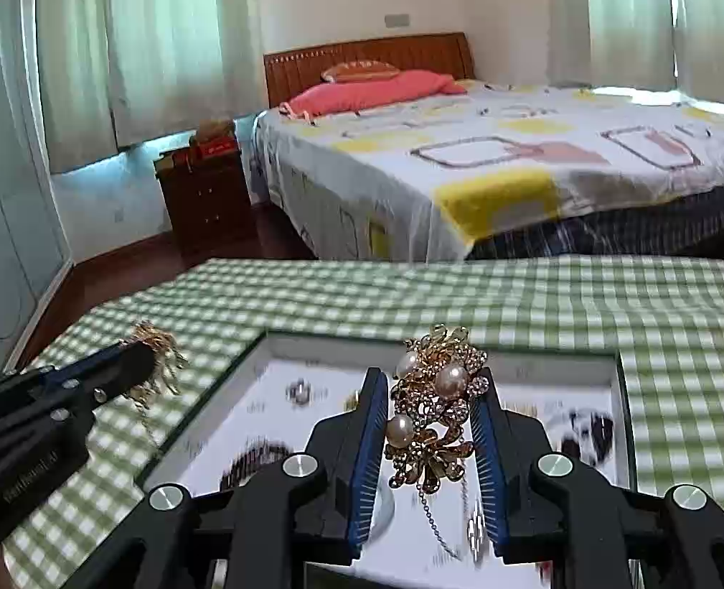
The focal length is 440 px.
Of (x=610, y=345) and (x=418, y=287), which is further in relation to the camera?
(x=418, y=287)

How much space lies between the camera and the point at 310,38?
92.99 inches

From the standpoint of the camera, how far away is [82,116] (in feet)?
6.39

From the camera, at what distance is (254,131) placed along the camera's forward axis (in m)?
2.34

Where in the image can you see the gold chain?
(156,336)

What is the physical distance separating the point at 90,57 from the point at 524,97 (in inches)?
89.30

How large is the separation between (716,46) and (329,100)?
5.839ft

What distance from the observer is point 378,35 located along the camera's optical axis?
248.2 centimetres

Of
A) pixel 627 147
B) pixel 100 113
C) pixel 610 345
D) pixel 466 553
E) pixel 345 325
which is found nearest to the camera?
pixel 466 553

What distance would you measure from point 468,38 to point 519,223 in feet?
8.44

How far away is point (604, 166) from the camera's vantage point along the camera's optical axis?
2.393 ft

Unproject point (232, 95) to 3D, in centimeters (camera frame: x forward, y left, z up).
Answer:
(225.0, 76.7, 109.5)

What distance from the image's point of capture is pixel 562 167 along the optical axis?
2.253 ft

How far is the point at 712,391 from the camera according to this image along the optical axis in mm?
281

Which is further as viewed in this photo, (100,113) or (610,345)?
(100,113)

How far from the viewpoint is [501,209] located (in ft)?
2.14

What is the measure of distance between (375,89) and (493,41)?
96.5cm

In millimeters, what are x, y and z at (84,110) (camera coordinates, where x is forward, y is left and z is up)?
(1940, 1581, 964)

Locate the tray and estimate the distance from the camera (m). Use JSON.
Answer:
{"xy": [615, 387], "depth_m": 0.302}
